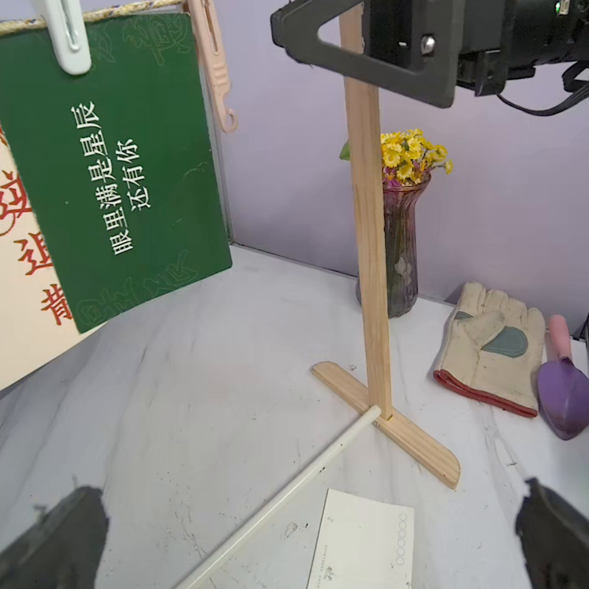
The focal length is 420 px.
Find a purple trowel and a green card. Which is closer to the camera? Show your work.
Purple trowel: pixel (563, 386), depth ≈ 54.2 cm
Green card: pixel (106, 134), depth ≈ 20.7 cm
Compare the depths: 20.7 < 54.2
Answer: green card
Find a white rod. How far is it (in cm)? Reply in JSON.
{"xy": [226, 550], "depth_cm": 40.8}
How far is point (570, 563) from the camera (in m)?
0.08
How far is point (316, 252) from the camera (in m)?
0.88
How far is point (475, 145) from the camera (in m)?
0.64
